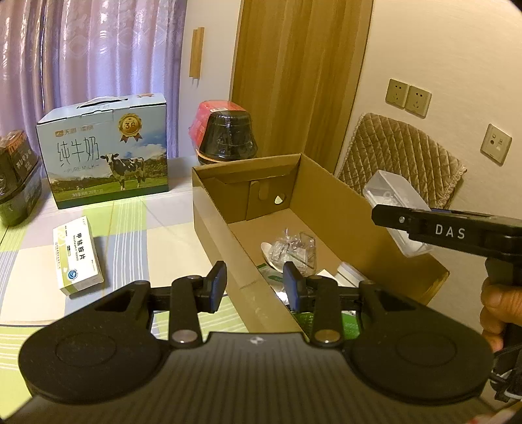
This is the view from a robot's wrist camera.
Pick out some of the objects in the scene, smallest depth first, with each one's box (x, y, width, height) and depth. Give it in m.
1. blue milk carton box: [37, 93, 131, 116]; 0.395 m
2. crumpled clear plastic packaging: [268, 229, 48, 47]; 0.398 m
3. brown cardboard box: [192, 154, 257, 178]; 0.443 m
4. wall power outlet: [405, 86, 27, 31]; 0.596 m
5. wall power outlet: [386, 79, 23, 29]; 0.654 m
6. quilted beige chair: [338, 113, 129, 95]; 0.720 m

